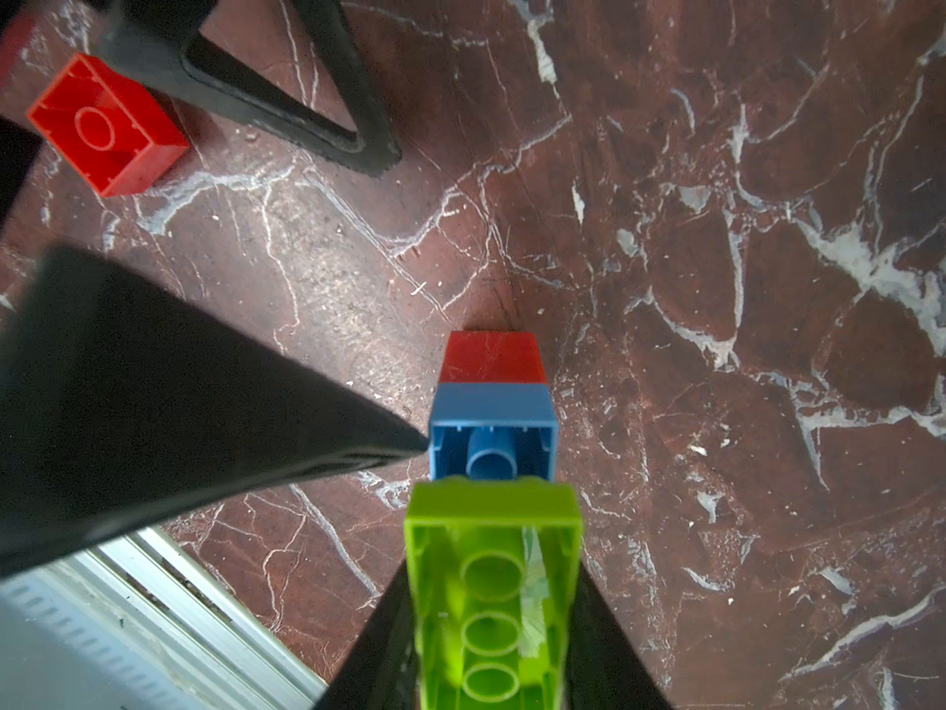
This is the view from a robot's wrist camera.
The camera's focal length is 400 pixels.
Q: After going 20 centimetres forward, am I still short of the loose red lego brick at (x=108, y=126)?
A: No.
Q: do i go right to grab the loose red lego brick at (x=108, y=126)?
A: No.
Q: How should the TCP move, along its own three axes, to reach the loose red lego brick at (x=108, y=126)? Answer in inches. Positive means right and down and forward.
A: -5.5, -3.6, 3.9
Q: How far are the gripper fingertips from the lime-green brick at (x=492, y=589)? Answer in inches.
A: 0.7
